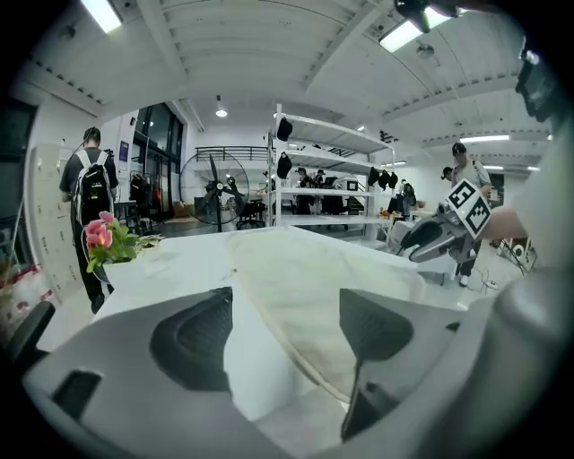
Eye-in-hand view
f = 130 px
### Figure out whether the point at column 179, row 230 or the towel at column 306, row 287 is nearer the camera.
towel at column 306, row 287

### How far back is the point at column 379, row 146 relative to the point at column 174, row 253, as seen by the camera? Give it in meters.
1.42

